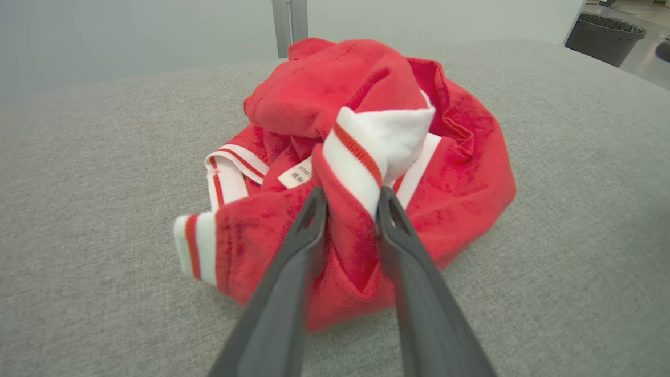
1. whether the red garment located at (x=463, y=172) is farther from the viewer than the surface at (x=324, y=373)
Yes
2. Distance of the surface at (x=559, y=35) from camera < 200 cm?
Yes
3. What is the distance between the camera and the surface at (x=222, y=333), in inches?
5.3 in
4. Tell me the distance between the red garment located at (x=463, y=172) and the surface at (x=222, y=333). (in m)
0.154 m
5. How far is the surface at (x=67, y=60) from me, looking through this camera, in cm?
52.2 cm
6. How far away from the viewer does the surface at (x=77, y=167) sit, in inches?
7.9 in
